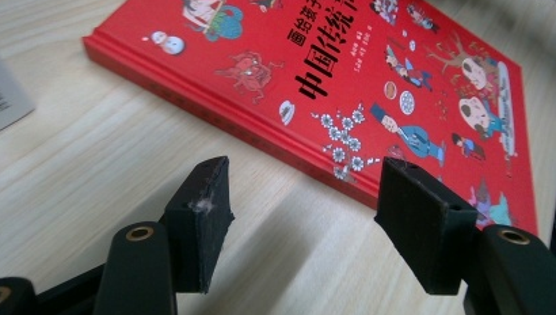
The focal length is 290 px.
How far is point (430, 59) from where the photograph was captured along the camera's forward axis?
19.1cm

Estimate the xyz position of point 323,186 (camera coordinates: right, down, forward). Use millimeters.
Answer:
(21, 14, 138)

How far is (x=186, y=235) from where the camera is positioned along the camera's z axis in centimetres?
6.4

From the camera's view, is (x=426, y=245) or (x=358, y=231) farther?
(x=358, y=231)

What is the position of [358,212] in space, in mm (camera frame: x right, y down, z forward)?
(38, 26, 139)

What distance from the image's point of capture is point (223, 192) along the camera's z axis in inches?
3.49

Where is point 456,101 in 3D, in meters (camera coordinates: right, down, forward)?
(0.112, -0.035, 0.183)

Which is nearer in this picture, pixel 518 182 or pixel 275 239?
pixel 275 239

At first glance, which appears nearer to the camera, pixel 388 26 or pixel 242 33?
pixel 242 33

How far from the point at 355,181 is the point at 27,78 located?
0.454 feet

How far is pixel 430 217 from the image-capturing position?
6.5 centimetres

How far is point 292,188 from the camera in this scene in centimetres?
13.2

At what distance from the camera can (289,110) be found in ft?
0.440

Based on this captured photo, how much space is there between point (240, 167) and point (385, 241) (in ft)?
0.251

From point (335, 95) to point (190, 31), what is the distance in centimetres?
7.5

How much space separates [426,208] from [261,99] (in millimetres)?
85

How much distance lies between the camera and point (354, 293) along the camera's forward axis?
123 mm

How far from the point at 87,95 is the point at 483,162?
205mm

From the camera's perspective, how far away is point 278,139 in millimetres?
128

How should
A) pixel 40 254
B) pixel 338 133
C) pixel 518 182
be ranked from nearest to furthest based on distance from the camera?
pixel 40 254, pixel 338 133, pixel 518 182

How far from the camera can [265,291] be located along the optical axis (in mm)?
111

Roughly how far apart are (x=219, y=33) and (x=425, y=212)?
0.117 meters

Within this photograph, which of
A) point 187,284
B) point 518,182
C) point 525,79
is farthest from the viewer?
point 525,79
